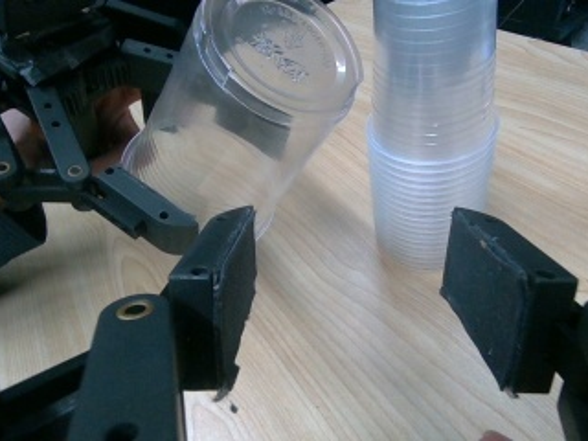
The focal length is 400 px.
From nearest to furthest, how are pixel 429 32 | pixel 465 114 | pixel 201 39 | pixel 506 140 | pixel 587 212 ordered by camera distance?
pixel 201 39 < pixel 429 32 < pixel 465 114 < pixel 587 212 < pixel 506 140

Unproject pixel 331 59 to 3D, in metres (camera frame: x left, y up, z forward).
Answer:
(-0.011, 0.046, 0.114)

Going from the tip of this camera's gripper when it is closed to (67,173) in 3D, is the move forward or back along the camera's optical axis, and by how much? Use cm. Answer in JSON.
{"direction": "forward", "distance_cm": 3.2}

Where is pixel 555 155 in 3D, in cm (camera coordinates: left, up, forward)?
(-20.7, 5.2, 30.5)

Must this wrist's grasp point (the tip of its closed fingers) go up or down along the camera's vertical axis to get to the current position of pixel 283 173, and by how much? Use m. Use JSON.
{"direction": "up", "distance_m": 0.022}

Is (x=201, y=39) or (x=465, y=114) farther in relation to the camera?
(x=465, y=114)

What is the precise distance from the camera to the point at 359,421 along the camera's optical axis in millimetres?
209

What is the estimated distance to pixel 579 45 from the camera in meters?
1.438

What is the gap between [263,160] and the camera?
0.406ft

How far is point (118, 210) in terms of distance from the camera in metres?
0.148

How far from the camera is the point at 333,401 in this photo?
219mm

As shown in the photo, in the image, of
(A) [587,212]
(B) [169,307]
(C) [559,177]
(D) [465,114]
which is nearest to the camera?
(B) [169,307]

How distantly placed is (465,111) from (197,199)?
12.9 centimetres

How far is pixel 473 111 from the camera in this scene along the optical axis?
184 mm

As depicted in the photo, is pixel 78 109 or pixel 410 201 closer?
pixel 78 109

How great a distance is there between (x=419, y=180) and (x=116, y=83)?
15.6 centimetres

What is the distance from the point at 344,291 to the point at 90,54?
0.631 feet

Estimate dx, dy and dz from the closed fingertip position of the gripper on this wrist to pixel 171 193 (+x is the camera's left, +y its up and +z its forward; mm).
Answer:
(58, 16, 36)

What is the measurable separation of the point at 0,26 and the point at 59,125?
0.046 m

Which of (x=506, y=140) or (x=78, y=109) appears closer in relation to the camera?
(x=78, y=109)

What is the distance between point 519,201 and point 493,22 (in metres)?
0.158

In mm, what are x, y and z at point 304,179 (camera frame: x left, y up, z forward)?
(-9, 36, 352)

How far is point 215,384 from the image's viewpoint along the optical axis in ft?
0.247

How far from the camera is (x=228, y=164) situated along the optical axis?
4.99 inches

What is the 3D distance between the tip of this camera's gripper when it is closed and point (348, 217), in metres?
0.199

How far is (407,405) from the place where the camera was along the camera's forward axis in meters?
0.209

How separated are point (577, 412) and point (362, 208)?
0.253 metres
